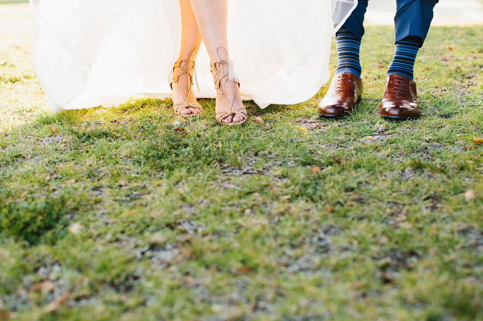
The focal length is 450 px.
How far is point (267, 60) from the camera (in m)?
1.172
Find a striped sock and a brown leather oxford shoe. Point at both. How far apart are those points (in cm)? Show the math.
Striped sock: at (348, 52), depth: about 119.9 cm
Brown leather oxford shoe: at (341, 96), depth: about 114.0 cm
Gap across the image: about 13.0 cm
Depth gap = 119.9 - 114.0 = 5.9 cm
Straight-line distance = sqrt(gap across the image^2 + depth gap^2) = sqrt(13.0^2 + 5.9^2) = 14.3 cm
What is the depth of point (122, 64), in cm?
121.7
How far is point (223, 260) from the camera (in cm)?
70.5
